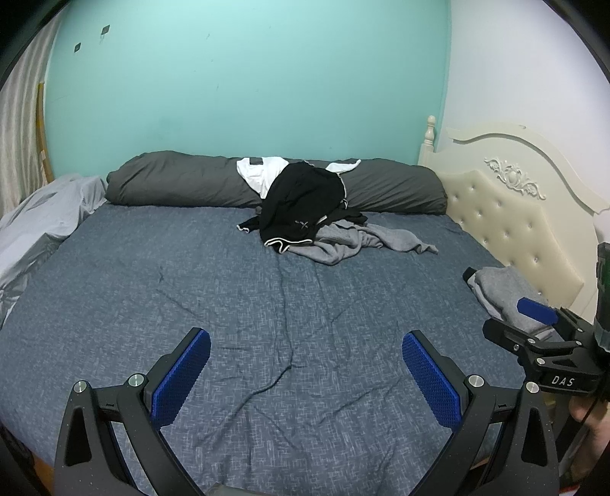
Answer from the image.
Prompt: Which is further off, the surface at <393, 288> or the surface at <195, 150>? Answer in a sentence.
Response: The surface at <195, 150> lies farther out.

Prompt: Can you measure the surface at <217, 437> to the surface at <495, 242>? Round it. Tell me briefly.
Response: About 47 inches apart.

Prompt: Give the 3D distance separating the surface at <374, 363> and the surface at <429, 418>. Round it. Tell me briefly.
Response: Just about 7 inches.

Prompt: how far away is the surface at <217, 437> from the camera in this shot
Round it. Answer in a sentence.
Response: It's about 12 inches away.

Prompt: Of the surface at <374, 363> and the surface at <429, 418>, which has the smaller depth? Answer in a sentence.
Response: The surface at <429, 418> is closer.

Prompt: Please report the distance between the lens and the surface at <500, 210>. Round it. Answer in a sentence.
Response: It's about 30 inches away.

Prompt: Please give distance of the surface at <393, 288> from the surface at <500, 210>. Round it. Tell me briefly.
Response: Around 27 inches.

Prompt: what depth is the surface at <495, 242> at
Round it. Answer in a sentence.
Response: That's 32 inches.

